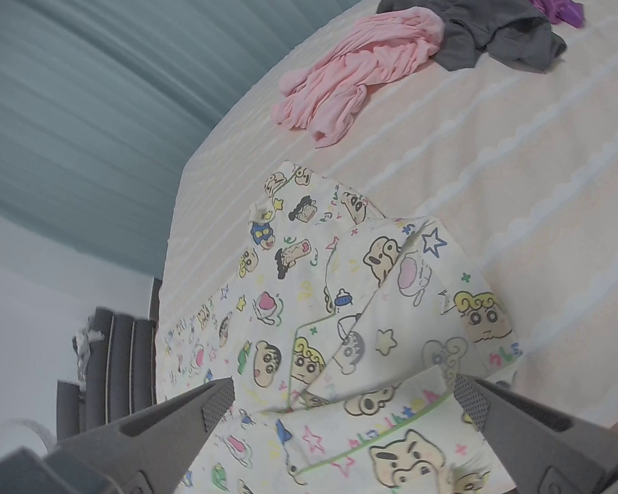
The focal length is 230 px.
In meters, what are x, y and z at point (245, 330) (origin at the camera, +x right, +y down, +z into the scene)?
(-0.091, 0.115, 0.310)

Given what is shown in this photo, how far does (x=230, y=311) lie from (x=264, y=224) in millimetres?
146

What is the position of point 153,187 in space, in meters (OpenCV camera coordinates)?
(-1.157, -0.449, 1.560)

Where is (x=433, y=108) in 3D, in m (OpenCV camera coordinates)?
(0.159, -0.188, 0.257)

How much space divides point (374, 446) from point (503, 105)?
0.360 metres

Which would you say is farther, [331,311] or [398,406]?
[331,311]

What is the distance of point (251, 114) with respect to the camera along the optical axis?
2.480 feet

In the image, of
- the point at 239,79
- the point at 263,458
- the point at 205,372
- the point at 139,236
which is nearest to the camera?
the point at 263,458

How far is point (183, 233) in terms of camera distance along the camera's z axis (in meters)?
0.703

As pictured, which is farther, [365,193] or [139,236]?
[139,236]

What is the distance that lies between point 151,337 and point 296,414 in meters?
2.162

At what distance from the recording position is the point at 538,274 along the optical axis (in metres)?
0.122

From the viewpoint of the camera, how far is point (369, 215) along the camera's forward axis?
23.2 cm

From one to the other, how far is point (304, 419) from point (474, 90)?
41.8cm

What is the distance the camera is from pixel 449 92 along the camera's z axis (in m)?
0.250

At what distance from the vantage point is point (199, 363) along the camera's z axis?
362 millimetres

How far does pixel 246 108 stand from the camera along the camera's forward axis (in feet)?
2.838

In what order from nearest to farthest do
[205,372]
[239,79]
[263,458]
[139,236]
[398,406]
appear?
1. [398,406]
2. [263,458]
3. [205,372]
4. [239,79]
5. [139,236]

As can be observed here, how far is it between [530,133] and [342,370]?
1.007ft

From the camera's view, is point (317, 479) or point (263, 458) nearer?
point (317, 479)

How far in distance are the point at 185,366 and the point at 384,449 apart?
1.310ft

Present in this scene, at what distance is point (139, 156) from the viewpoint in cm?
136.1

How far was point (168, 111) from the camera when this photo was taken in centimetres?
122.9
